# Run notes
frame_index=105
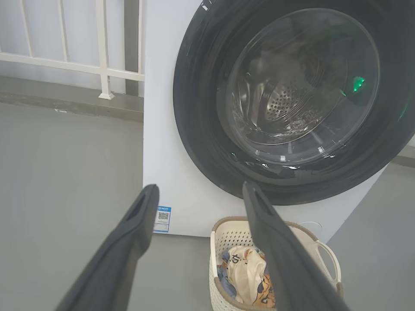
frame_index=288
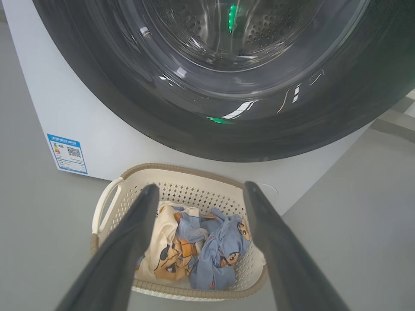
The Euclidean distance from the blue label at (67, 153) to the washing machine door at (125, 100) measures 23.6 centimeters.
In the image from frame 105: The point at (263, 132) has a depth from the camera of 48.2 centimeters.
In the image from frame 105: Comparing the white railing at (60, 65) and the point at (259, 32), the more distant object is the white railing at (60, 65).
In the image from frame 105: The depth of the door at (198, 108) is 38.0 centimeters.
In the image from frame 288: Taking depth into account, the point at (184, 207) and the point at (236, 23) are 33.5 centimeters apart.
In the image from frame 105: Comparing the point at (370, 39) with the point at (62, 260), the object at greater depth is the point at (62, 260).
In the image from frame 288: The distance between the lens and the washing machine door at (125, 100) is 31.0 centimeters.
